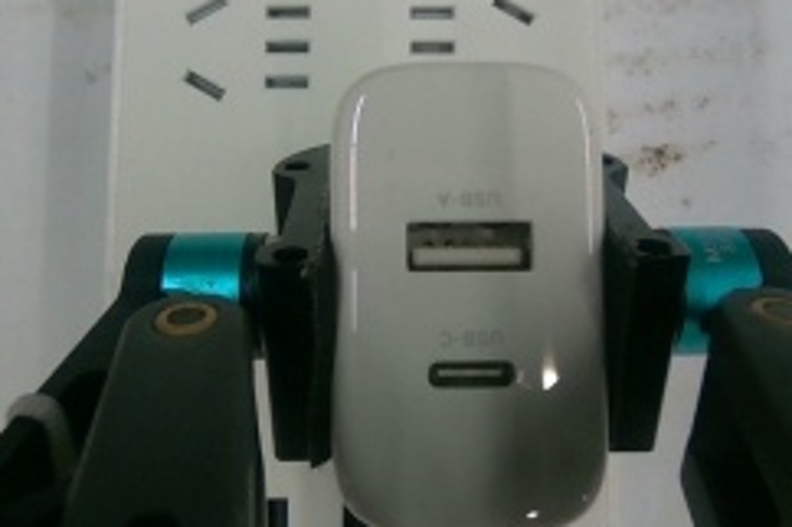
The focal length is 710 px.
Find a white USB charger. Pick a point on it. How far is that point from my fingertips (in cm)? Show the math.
Where the fingertips would meet: at (441, 286), depth ≈ 11.2 cm
White USB charger: at (466, 345), depth ≈ 8.9 cm
Forward = object depth − fingertip depth = 8.9 − 11.2 = -2.3 cm
Right of the fingertips ≈ 0.1 cm
Down from the fingertips ≈ 0.6 cm
Distance = √(forward² + right² + down²) = √((-2.3)² + 0.1² + 0.6²) = 2.4 cm
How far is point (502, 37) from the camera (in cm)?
12.4
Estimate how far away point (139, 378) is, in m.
0.07
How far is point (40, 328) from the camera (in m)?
0.15
